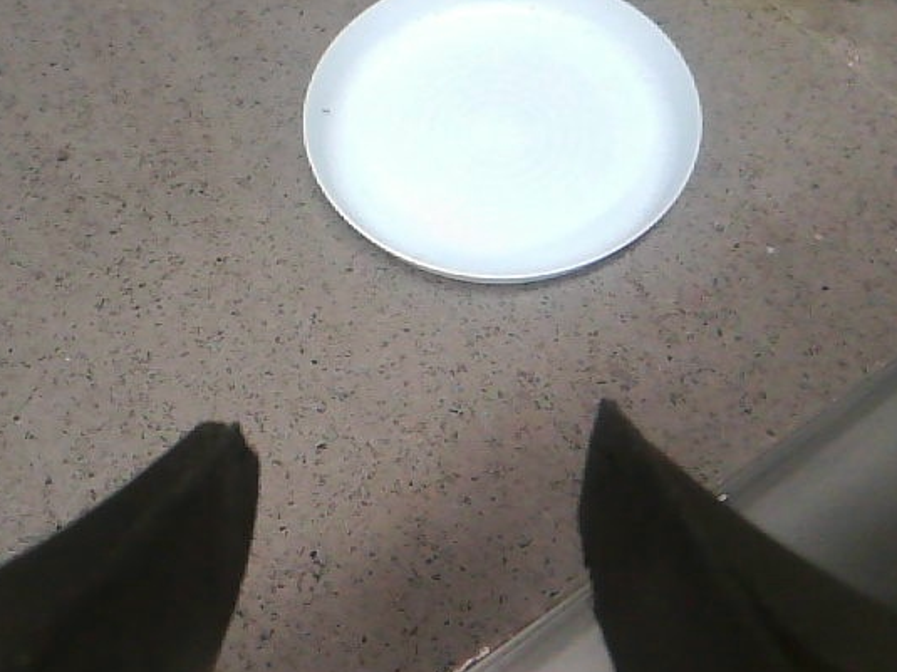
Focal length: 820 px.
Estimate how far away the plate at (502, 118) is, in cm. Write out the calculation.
Actual size: about 18.2 cm
Edge pixels: (304, 125), (699, 125)
Size in pixels = 699 - 304 = 395 px
Distance = focal length * actual size / size in pixels = 820 * 18.2 / 395 = 37.8 cm
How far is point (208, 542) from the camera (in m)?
0.101
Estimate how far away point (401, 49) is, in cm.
41.9
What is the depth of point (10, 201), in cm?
39.4
